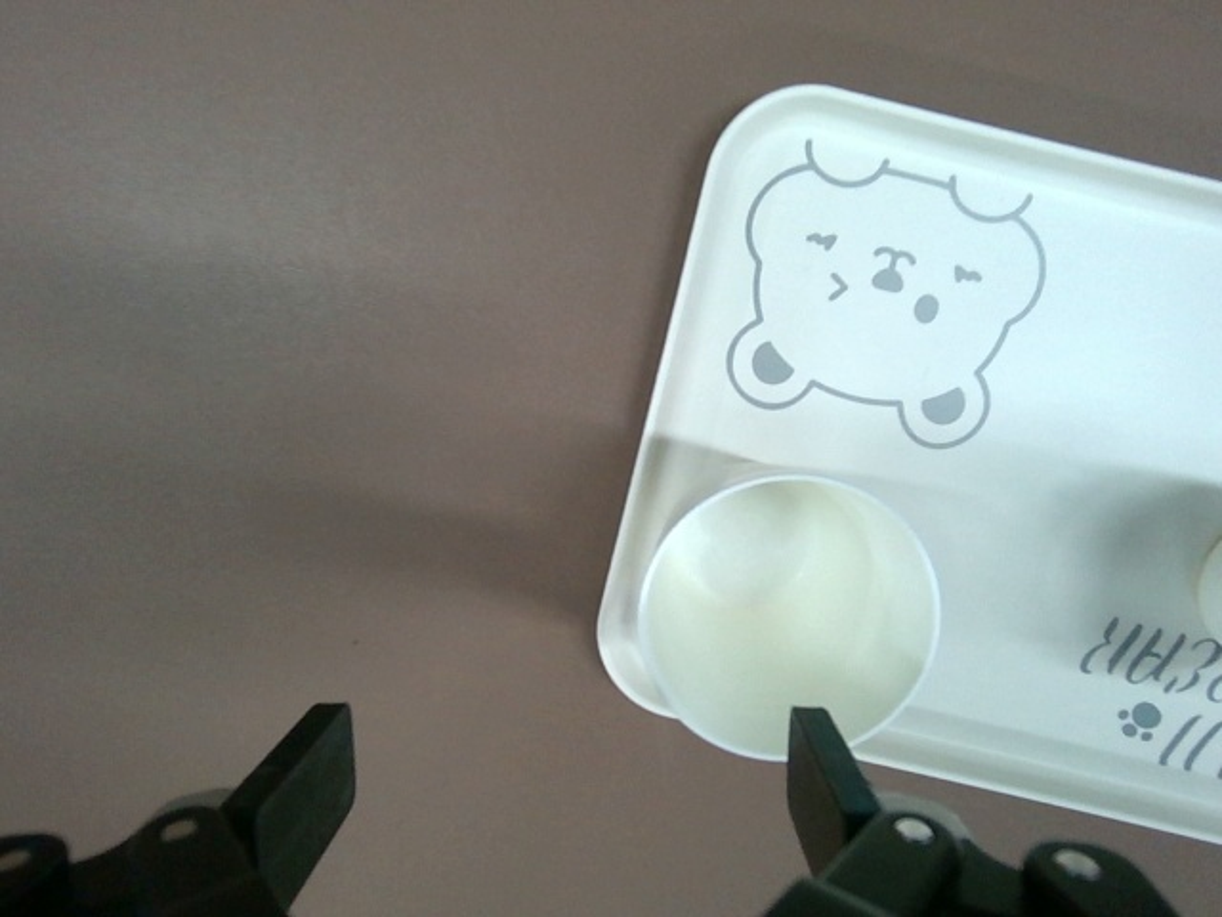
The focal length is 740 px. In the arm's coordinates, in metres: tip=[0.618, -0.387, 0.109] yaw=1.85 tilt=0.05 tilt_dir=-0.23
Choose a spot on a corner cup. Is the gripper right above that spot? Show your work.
Corner cup: at (787, 616)
Going straight down, the gripper lands at: (597, 593)
Gap right in the picture ≈ 0.070 m
Gap up in the picture ≈ -0.007 m
Picture right, in the arm's axes = (cos(yaw), sin(yaw)) = (cos(1.85), sin(1.85)) = (-0.276, 0.961)
Picture up, in the arm's axes = (-sin(yaw), cos(yaw)) = (-0.961, -0.276)
Move = gap right × picture right + gap up × picture up = 0.070 × (-0.276, 0.961) + (-0.007) × (-0.961, -0.276) = (-0.013, 0.069) m
Goal = tip + move = (0.618, -0.387) + (-0.013, 0.069) = (0.605, -0.318) m
Length of the move = √((-0.013)² + 0.069²) = 0.070 m
Lined up (within 0.02 m)? 0.070 ≥ 0.02, so no
